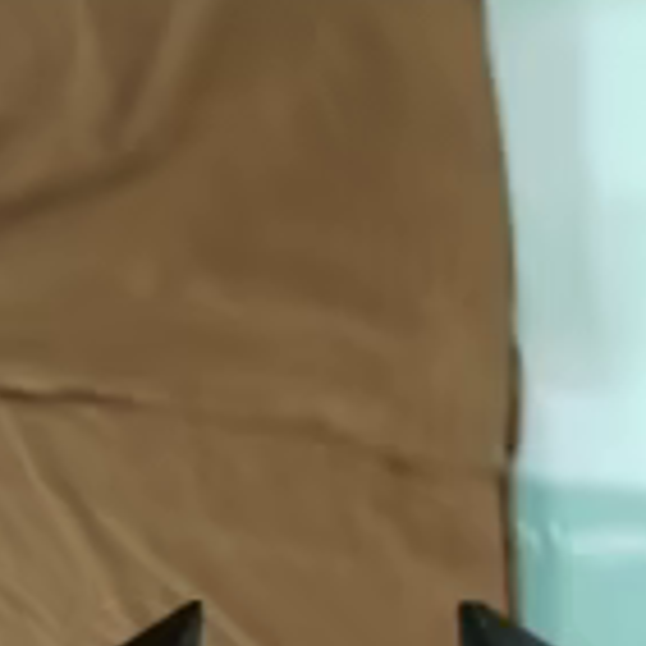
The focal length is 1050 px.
Question: Which one is farther, camera-wise: the point at (515, 561) or the point at (510, 213)?
Answer: The more distant is the point at (515, 561).

Question: What distance is the point at (414, 281) from the camera at (cm)?
Answer: 28.5 centimeters.

Question: Tell me whether the point at (506, 295) is closer to the camera than the point at (277, 446).
Answer: Yes

Question: Camera distance of the point at (135, 258) (cm)?
Answer: 32.8 centimeters or so.

Question: What's the camera depth reading for the point at (616, 57) (cm)?
Answer: The point at (616, 57) sits about 23.9 centimeters away.

Question: distance the point at (277, 446) and the point at (616, 57)
Give it in cm.
Answer: Looks like 15.8 centimeters.

Question: Please compute the straight-line distance between the point at (414, 281) and the point at (515, 561). Give it in cm.
Answer: It comes to 9.3 centimeters.

